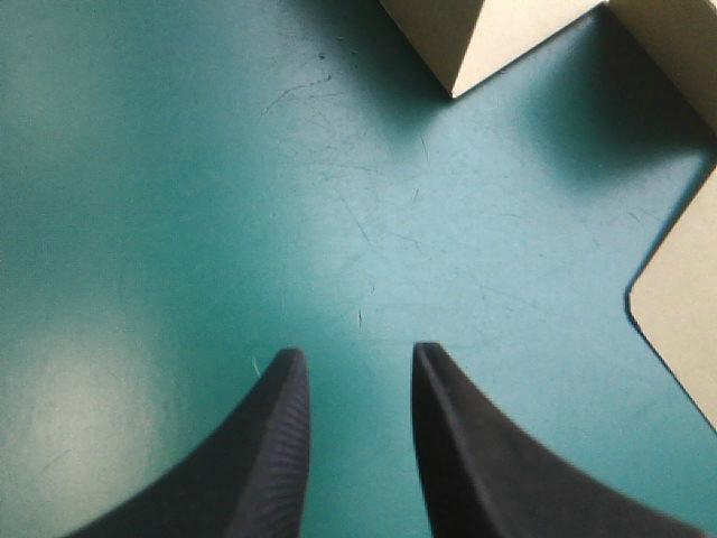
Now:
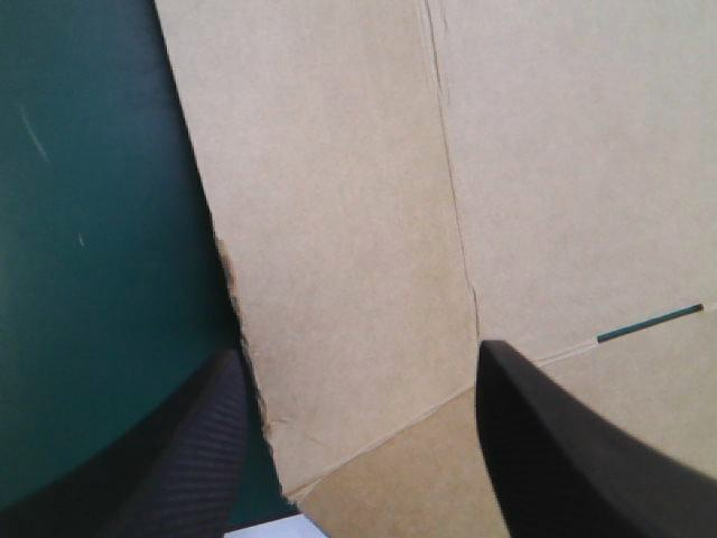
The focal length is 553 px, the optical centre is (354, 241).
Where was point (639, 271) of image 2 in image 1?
out of view
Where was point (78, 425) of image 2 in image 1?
out of view
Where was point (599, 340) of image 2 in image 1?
out of view
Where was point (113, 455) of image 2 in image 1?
on the gripper
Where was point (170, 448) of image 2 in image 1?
on the gripper
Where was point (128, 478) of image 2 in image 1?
on the gripper
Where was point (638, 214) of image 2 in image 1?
out of view
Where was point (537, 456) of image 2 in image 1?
on the gripper
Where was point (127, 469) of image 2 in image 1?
on the gripper
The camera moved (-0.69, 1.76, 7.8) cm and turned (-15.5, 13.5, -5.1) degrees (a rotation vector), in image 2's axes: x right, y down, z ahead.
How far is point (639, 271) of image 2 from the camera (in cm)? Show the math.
In image 1: out of view, so can't triangulate
Depth by eye ≈ 25.2 cm
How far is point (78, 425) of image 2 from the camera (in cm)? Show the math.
In image 1: out of view, so can't triangulate
Depth by eye ≈ 18.6 cm
